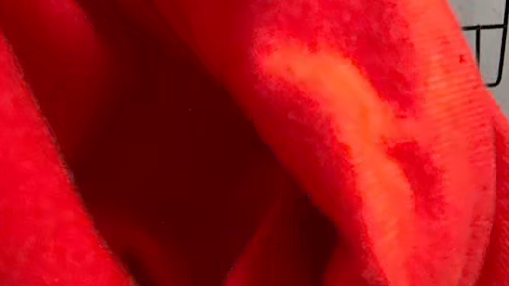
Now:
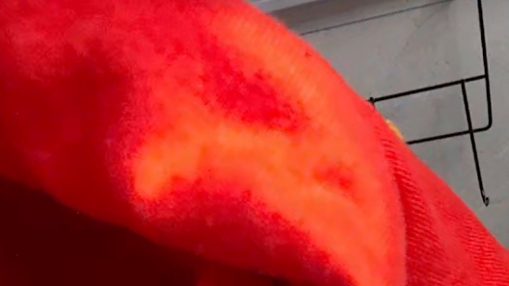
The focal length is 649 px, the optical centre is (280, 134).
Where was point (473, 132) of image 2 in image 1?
hidden
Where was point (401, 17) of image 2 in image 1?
out of view
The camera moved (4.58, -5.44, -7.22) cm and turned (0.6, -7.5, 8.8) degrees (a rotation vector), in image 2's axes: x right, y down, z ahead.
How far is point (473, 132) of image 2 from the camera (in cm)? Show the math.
In image 1: hidden, so can't triangulate
Depth ≈ 56.5 cm
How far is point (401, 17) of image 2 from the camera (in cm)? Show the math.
In image 1: out of view, so can't triangulate
Depth ≈ 54.0 cm
